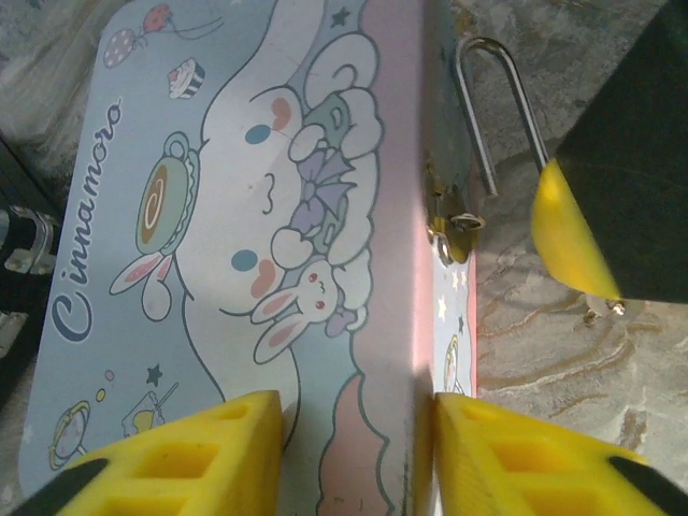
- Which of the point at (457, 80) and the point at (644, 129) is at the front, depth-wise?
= point at (644, 129)
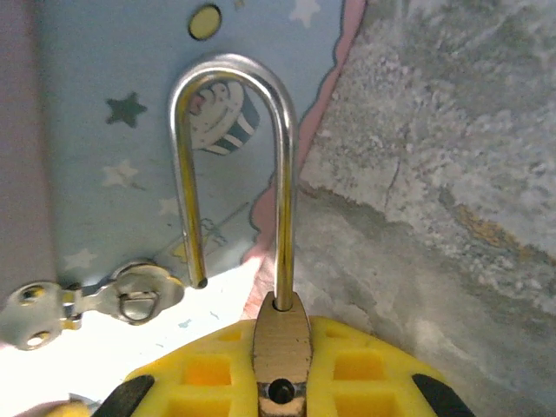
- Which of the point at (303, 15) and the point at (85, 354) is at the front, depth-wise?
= point at (303, 15)
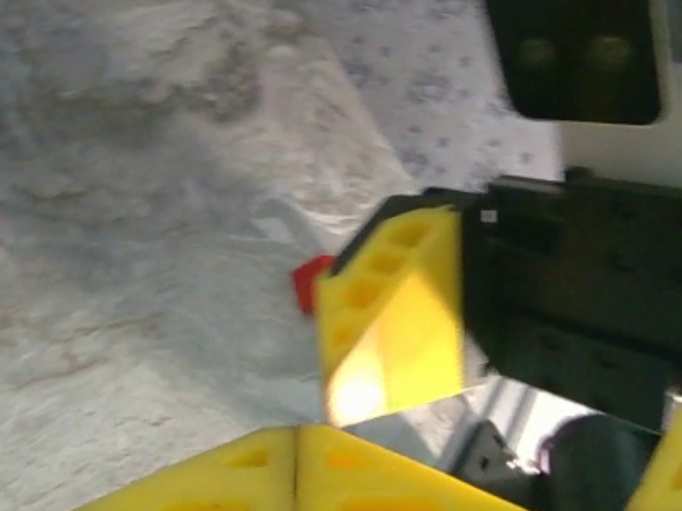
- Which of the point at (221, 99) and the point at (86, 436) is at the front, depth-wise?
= point at (86, 436)
